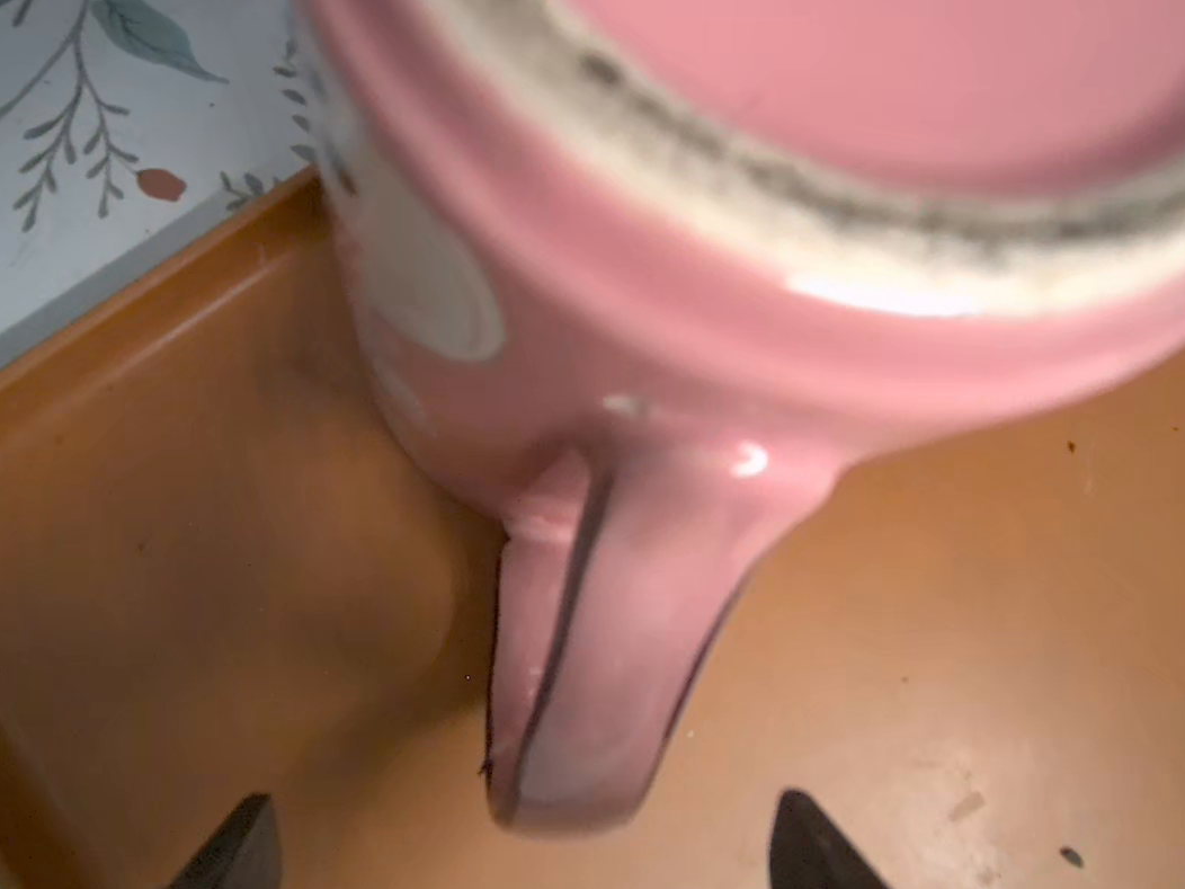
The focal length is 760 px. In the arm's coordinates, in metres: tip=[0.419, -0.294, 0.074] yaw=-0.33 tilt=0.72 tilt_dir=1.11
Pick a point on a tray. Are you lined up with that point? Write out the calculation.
Tray: pixel (1080, 665)
Spot straight below the gripper: (484, 764)
Gap right in the image ≈ 0.131 m
Gap up in the image ≈ 0.015 m
Image right, in the arm's axes = (cos(yaw), sin(yaw)) = (cos(-0.33), sin(-0.33)) = (0.946, -0.324)
Image up, in the arm's axes = (-sin(yaw), cos(yaw)) = (0.324, 0.946)
Move = gap right · image right + gap up · image up = 0.131 · (0.946, -0.324) + 0.015 · (0.324, 0.946) = (0.129, -0.028) m
Goal = tip + move = (0.419, -0.294) + (0.129, -0.028) = (0.548, -0.322) m
Length of the move = √(0.129² + (-0.028)²) = 0.132 m
Lined up (within 0.02 m)? 0.132 ≥ 0.02, so no
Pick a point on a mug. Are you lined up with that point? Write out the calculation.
Mug: pixel (787, 23)
Spot straight below the gripper: (484, 764)
Gap right in the image ≈ 0.010 m
Gap up in the image ≈ 0.060 m
Image right, in the arm's axes = (cos(yaw), sin(yaw)) = (cos(-0.33), sin(-0.33)) = (0.946, -0.324)
Image up, in the arm's axes = (-sin(yaw), cos(yaw)) = (0.324, 0.946)
Move = gap right · image right + gap up · image up = 0.010 · (0.946, -0.324) + 0.060 · (0.324, 0.946) = (0.029, 0.054) m
Goal = tip + move = (0.419, -0.294) + (0.029, 0.054) = (0.448, -0.240) m
Length of the move = √(0.029² + 0.054²) = 0.061 m
Lined up (within 0.02 m)? 0.061 ≥ 0.02, so no
